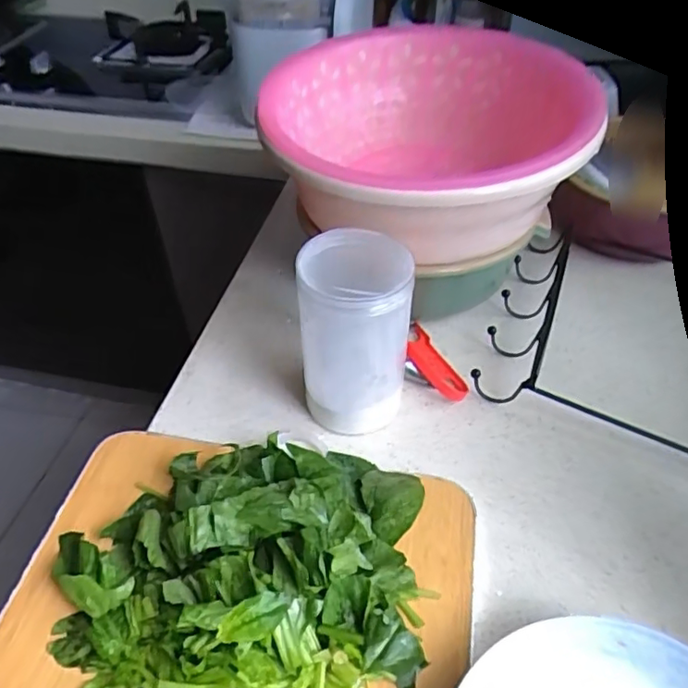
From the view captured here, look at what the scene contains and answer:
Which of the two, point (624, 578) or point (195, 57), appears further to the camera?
point (195, 57)

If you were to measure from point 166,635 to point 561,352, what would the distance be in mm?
399

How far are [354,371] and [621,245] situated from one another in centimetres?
38.5

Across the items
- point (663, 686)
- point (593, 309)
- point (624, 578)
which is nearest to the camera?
point (663, 686)

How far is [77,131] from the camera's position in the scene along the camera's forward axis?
927mm

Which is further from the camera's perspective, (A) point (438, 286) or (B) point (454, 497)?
(A) point (438, 286)

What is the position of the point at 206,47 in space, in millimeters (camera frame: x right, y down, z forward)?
(-278, -601, 1215)

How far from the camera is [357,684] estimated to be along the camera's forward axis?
1.149 feet

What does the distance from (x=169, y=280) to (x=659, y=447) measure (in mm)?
931

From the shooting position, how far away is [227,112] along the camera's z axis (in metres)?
0.945

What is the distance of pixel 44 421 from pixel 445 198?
1453 millimetres

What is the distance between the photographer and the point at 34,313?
4.451 feet

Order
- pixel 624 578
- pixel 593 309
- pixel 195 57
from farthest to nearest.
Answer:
pixel 195 57 > pixel 593 309 > pixel 624 578

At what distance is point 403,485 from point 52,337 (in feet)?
3.989

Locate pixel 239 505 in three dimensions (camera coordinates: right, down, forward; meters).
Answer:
(-0.068, 0.104, 0.388)

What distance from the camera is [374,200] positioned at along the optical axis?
1.473 ft

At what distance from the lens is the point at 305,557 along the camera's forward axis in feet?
1.218

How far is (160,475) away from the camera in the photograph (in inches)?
18.01

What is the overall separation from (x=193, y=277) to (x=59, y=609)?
0.817 metres

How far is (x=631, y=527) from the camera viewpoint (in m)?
0.439

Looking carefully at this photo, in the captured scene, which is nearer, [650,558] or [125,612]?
[125,612]

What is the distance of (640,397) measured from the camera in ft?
1.809

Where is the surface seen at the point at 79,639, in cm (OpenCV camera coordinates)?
(-16.3, 18.1, 36.8)
